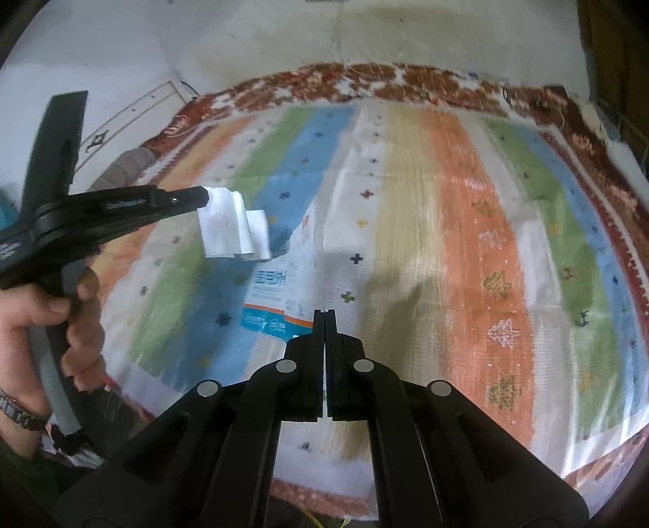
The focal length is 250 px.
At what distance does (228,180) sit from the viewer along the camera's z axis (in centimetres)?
50.0

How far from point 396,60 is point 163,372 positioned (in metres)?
1.188

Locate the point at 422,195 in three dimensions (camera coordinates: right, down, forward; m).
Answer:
(0.157, -0.096, 0.359)

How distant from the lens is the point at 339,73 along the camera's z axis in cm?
81.8

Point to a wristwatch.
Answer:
[23,415]

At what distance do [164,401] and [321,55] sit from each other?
1.220m

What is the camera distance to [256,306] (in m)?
0.291

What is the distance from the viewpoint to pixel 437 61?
0.688 m

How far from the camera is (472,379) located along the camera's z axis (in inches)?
7.65

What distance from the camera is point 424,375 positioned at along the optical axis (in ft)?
0.678

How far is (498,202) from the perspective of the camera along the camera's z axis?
13.07 inches

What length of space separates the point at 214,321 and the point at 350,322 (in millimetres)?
169

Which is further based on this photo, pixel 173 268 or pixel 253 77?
pixel 253 77

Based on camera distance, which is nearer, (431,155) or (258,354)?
(258,354)

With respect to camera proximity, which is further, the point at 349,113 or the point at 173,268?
the point at 349,113

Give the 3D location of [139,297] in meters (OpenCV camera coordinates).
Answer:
(-0.307, 0.067, 0.335)

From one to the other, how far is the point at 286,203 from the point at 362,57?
2.835 ft

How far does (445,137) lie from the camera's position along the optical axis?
47.9 cm
